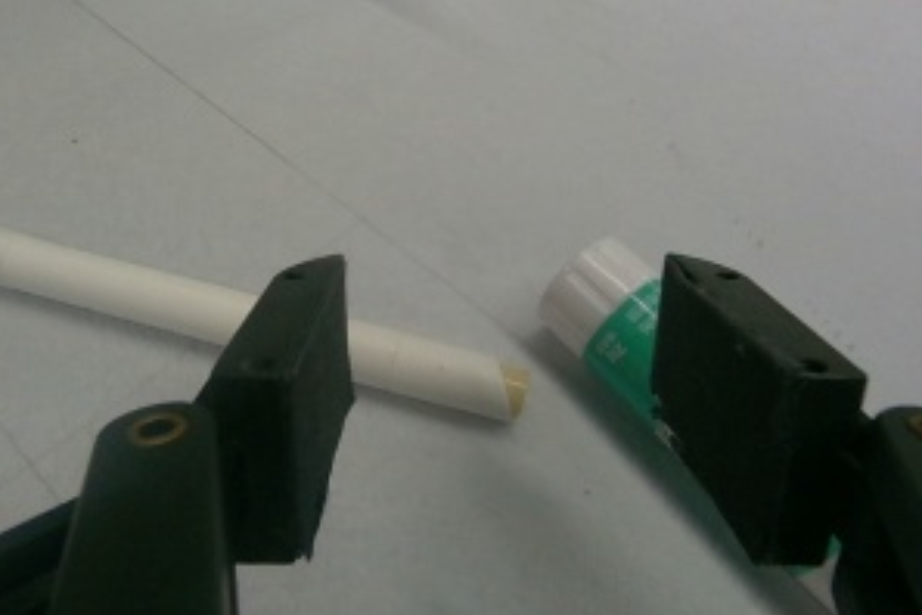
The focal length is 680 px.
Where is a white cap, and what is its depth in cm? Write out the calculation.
Location: (606, 274)
Endpoints: (554, 330), (627, 250)
Size in the image = √((627 − 554)² + (330 − 250)²) = 108 px
Real size ≈ 2.4 cm
Distance = focal length × real size ÷ size in the image = 680 × 2.4 ÷ 108 = 15.1 cm
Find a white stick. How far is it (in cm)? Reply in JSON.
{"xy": [423, 371], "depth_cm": 14.2}
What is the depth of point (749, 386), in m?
0.07
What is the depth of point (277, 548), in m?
0.07
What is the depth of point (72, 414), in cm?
14.2
